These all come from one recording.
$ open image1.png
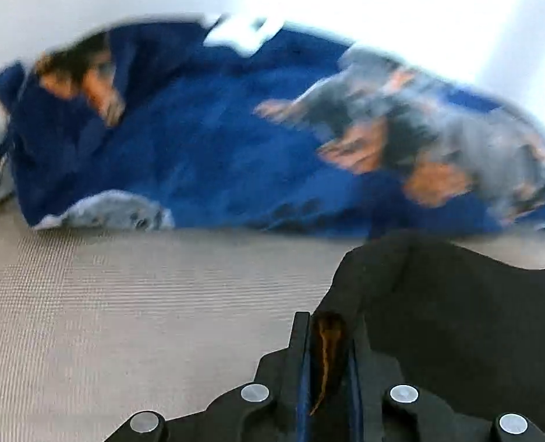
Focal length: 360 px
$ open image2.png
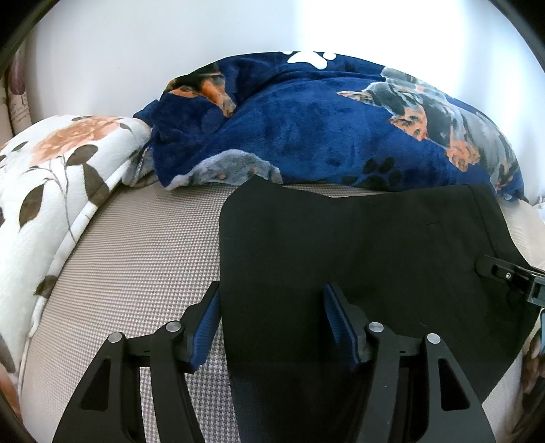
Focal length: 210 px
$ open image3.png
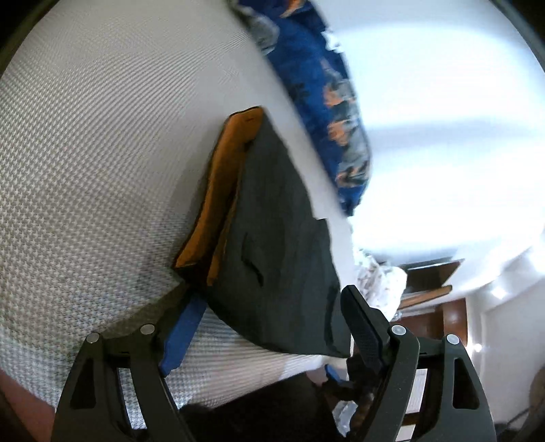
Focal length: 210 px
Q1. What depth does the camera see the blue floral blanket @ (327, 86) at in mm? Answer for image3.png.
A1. 377 millimetres

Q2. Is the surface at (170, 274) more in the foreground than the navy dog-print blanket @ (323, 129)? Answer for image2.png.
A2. yes

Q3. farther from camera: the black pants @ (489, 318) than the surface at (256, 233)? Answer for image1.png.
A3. no

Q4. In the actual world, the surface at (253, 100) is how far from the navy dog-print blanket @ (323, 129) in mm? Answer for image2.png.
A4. 97 millimetres

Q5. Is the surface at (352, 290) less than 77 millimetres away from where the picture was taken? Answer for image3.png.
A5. no

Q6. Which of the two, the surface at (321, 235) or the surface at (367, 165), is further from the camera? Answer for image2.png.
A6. the surface at (367, 165)

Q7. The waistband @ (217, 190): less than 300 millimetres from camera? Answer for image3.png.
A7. yes

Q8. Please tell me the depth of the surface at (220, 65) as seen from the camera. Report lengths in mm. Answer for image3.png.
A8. 176 millimetres

